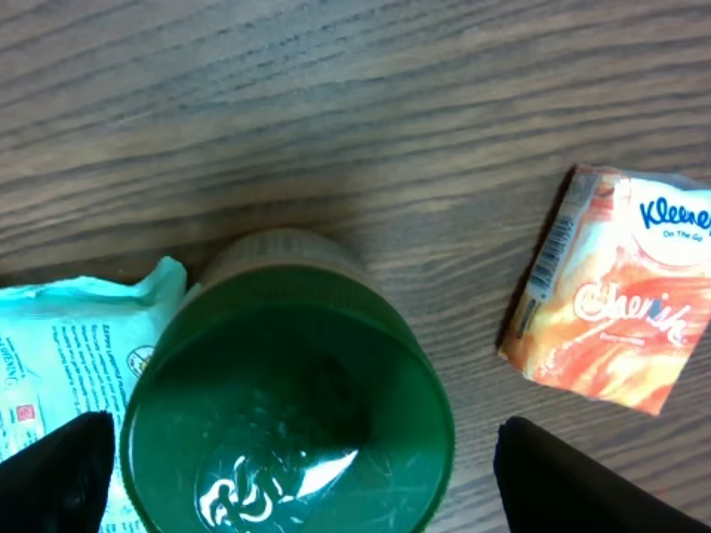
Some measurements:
Operator: Which side of the image should the barcode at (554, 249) move toward to become horizontally centred?
Robot: left
Operator: Should the gripper go up or down in the frame to approach the packet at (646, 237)?
Robot: up
Operator: How should the gripper move laterally to line up with the packet: to the right or to the left?
Robot: right
Operator: Will moving the gripper forward by 3.7 cm overshoot the barcode at the fingertips? (yes/no)
Robot: no
